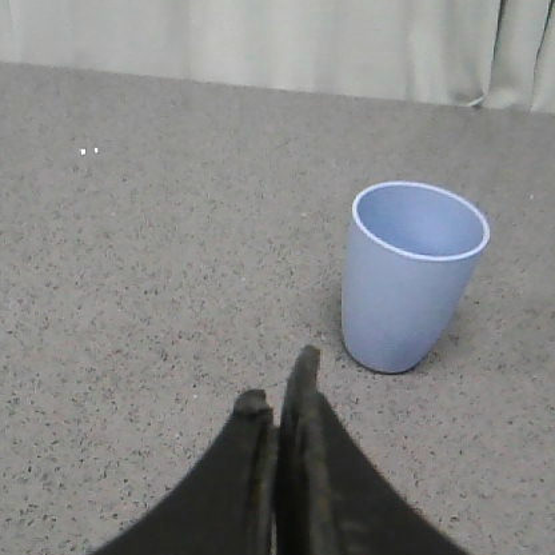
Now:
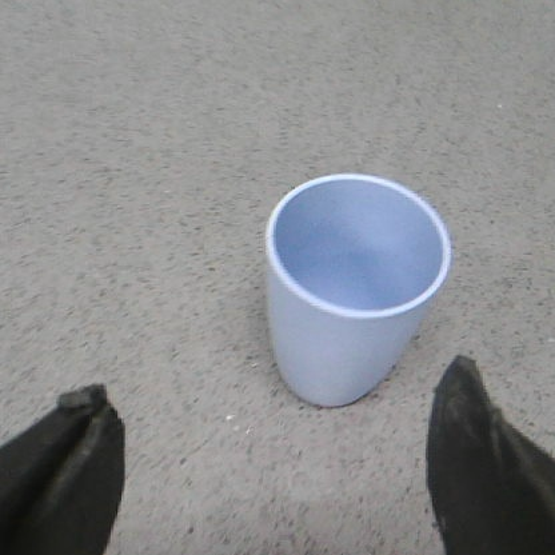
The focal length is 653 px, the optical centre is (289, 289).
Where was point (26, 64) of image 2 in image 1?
[154, 129]
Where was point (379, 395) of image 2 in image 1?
[424, 372]
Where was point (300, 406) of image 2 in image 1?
[359, 369]
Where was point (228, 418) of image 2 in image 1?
hidden
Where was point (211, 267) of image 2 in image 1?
[291, 271]
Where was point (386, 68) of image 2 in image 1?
[438, 162]
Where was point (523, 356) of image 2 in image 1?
[547, 362]
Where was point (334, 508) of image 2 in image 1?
[383, 441]
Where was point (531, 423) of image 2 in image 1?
[552, 408]
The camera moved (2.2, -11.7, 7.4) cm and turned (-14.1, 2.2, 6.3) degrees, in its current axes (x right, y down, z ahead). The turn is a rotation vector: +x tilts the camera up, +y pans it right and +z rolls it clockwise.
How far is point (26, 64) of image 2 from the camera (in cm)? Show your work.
In image 1: (154, 129)
Lens distortion: small
With the camera's turn undone = (154, 129) rotated by (14.1, -2.2, -6.3) degrees = (85, -39)
Shift in y = -39 − 64 = -103 px
Pixels from centre = -39 − 289 = -328 px
Depth = (focal length × move down − pixels from centre × move ahead) ÷ shift = (653 × (-11.7) − (-328) × 7.4) ÷ (-103) = (-7640.1 − (-2427.2)) ÷ (-103) = -5212.9 ÷ (-103) = 50.6 cm
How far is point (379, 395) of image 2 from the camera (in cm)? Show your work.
In image 1: (424, 372)
Lens distortion: small
With the camera's turn undone = (424, 372) rotated by (14.1, -2.2, -6.3) degrees = (398, 197)
Shift in y = 197 − 395 = -198 px
Pixels from centre = 197 − 289 = -92 px
Depth = (focal length × move down − pixels from centre × move ahead) ÷ shift = (653 × (-11.7) − (-92) × 7.4) ÷ (-198) = (-7640.1 − (-680.8)) ÷ (-198) = -6959.3 ÷ (-198) = 35.1 cm
